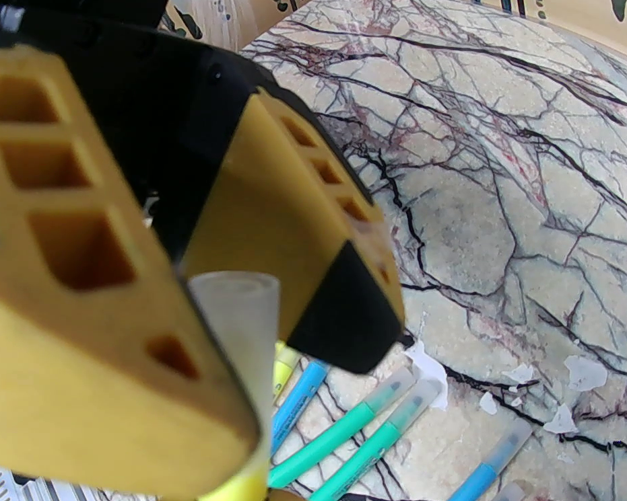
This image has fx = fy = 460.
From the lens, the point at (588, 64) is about 40.0 cm away.
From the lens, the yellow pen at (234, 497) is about 7.4 cm away.
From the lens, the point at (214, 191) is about 10.7 cm away.
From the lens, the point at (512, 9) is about 51.4 cm away.
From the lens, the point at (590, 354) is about 25.7 cm away.
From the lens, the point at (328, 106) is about 47.7 cm away.
